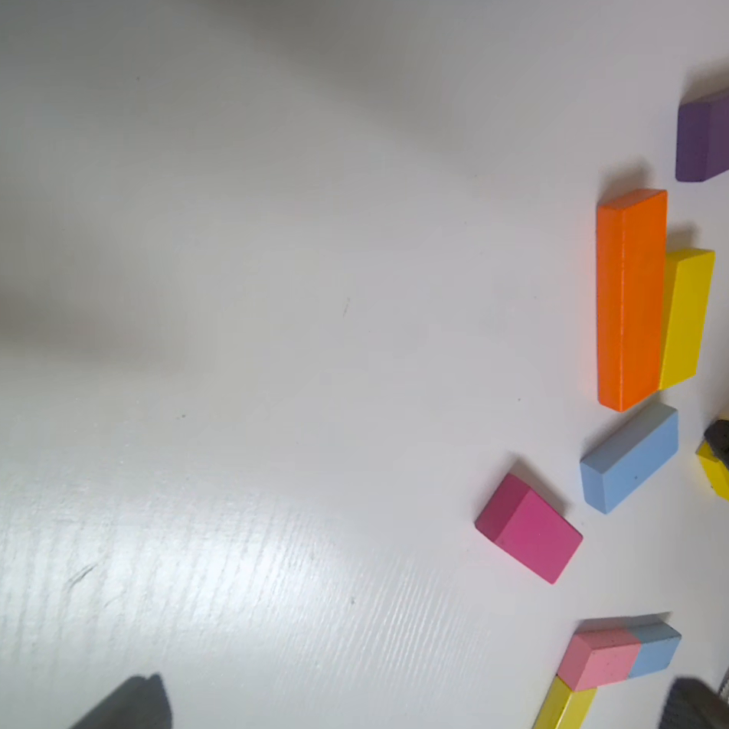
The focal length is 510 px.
For the orange block at (x=634, y=216), the width is 31 mm.
A gripper closing on the pink block at (x=517, y=522) needs an opening of about 27 mm.
Size-wise, of the blue block at (x=639, y=446) and the orange block at (x=634, y=216), the bigger one is the orange block.
The distance between the camera and the pink block at (x=517, y=522) comes out to 228 mm.
